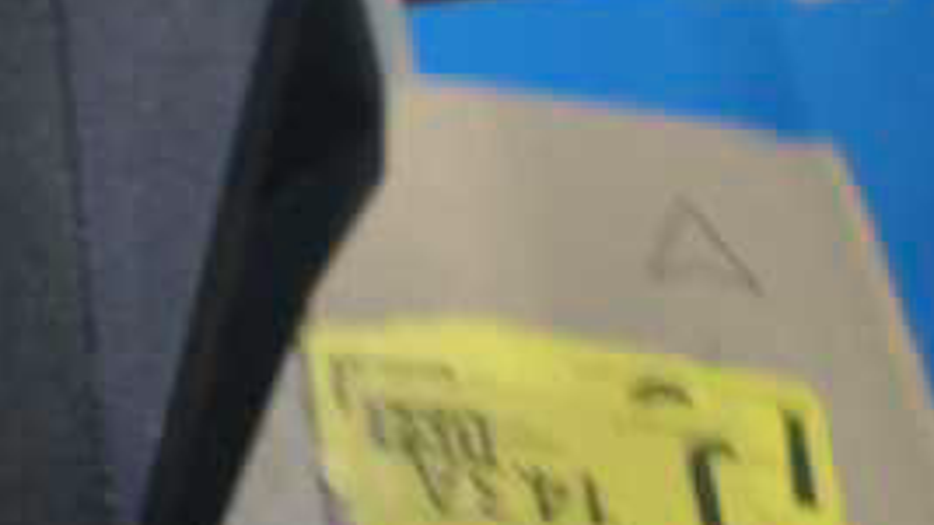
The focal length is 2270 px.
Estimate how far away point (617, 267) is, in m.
0.267
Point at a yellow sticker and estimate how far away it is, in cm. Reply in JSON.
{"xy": [575, 456], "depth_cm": 24.5}
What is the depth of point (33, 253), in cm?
13.8
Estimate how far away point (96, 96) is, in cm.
13.8
